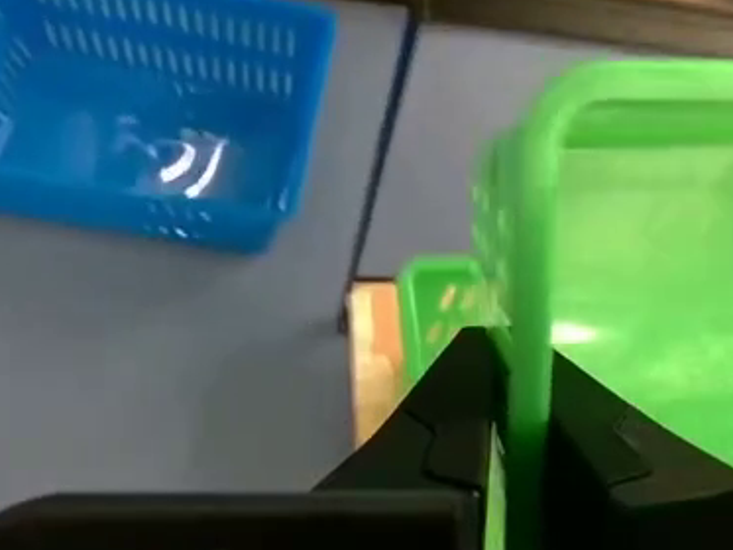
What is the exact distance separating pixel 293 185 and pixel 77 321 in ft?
0.35

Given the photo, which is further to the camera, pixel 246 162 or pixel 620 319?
pixel 246 162

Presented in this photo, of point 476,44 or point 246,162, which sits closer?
point 246,162

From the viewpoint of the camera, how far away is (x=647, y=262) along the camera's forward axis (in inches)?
5.51

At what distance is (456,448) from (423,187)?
0.949 feet

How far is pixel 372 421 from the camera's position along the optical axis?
245 millimetres

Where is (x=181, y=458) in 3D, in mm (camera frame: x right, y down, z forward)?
(-72, 72, 274)

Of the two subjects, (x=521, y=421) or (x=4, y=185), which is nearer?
(x=521, y=421)

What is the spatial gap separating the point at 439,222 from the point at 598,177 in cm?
20.8

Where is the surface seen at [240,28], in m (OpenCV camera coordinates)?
(-0.061, -0.121, 0.333)

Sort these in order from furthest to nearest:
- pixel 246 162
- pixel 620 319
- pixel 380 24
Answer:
pixel 380 24
pixel 246 162
pixel 620 319

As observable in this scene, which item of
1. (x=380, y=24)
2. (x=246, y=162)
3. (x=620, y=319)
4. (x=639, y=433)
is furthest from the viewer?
(x=380, y=24)

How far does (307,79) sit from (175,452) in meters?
0.18

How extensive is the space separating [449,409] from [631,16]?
43.1 cm

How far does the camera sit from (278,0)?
0.32 metres

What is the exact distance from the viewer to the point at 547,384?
0.252 feet

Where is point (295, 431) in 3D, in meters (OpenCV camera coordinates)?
(-0.029, 0.065, 0.284)

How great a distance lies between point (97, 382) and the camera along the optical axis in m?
0.28

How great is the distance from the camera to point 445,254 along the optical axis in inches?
13.16

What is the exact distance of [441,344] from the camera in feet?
0.69

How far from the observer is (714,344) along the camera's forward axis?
0.475ft

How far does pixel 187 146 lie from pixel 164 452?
5.96 inches

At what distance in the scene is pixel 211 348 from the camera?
0.972 feet
